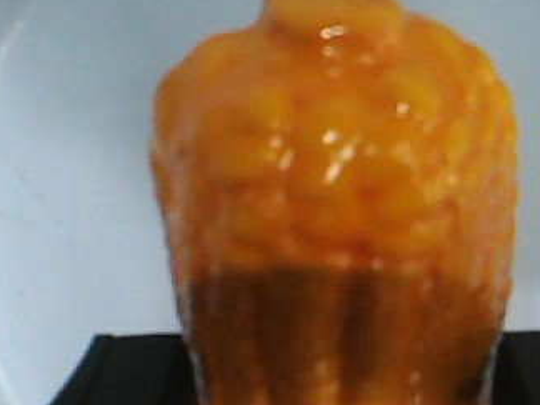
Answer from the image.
(1) Out of the spot at pixel 220,187 and the spot at pixel 77,347, which one is the farther away?
Solution: The spot at pixel 77,347.
(2) depth from camera for the spot at pixel 490,222
Round it.
Solution: About 0.10 m.
(3) What is the depth value of the spot at pixel 7,364? Round it.
Solution: About 0.18 m.
(4) Are the camera and the spot at pixel 42,39 separated by more than 0.1 m?
Solution: Yes.
(5) Can you tell if the spot at pixel 339,230 is more than 0.2 m away from the camera?
Solution: No.
